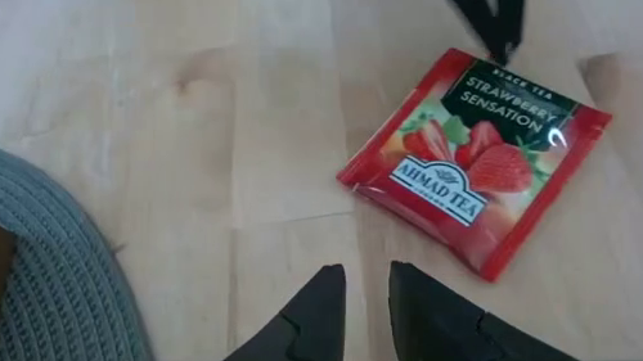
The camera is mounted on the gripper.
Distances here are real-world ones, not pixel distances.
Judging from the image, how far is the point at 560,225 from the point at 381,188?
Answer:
61 millimetres
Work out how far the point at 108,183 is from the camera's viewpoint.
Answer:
179 millimetres
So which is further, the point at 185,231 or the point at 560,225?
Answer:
the point at 185,231
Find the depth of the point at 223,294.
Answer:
145 millimetres
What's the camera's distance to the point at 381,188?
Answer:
153 millimetres
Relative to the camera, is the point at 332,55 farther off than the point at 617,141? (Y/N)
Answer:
Y
